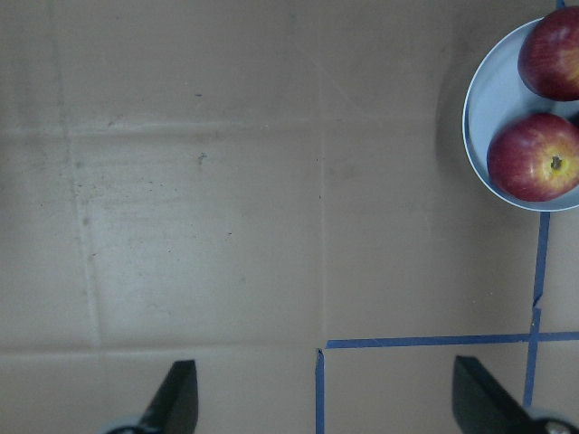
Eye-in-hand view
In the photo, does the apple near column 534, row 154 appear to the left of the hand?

no

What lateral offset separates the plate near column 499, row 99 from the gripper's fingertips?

18.9 cm to the right

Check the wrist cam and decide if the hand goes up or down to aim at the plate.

up

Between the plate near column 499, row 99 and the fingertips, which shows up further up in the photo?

the plate near column 499, row 99

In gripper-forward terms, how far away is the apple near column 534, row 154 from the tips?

20.4 cm

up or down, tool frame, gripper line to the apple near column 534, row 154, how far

9.4 cm up

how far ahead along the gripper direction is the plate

25.8 cm

